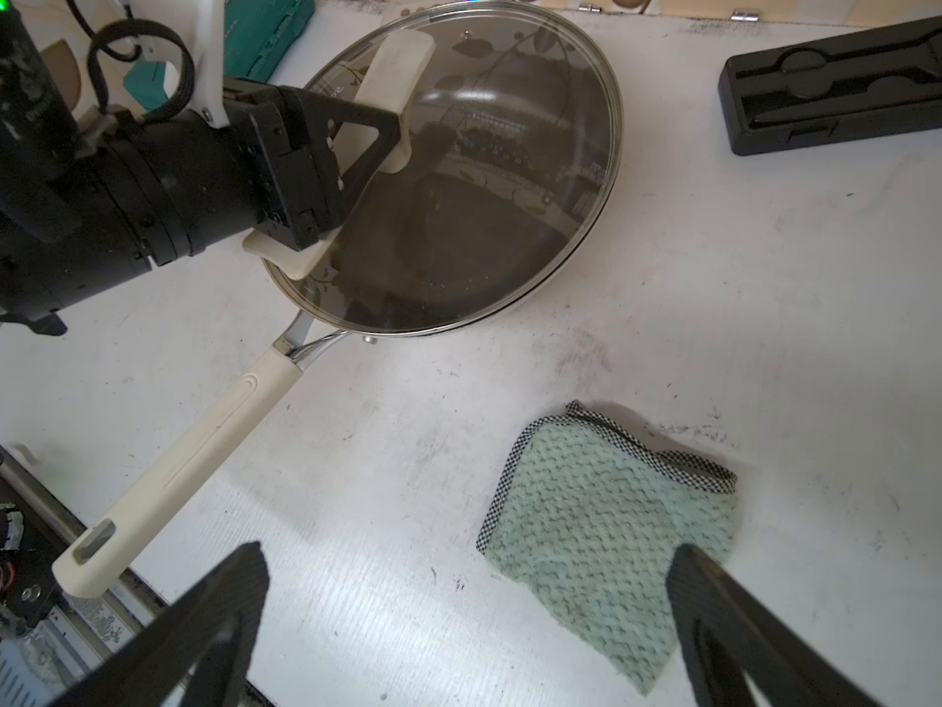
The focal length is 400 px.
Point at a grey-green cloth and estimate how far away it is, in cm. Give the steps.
Location: (609, 539)
Edge pixels: (554, 618), (650, 448)
Apparent size = √((650 - 554)² + (618 - 448)²) = 195 px
Actual size ≈ 12.8 cm
Distance = focal length · actual size / apparent size = 400 · 12.8 / 195 = 26.3 cm
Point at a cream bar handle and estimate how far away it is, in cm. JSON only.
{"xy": [394, 55], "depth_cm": 27.2}
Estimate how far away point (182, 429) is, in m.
0.401
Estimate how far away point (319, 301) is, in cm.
30.5
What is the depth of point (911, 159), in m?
0.312
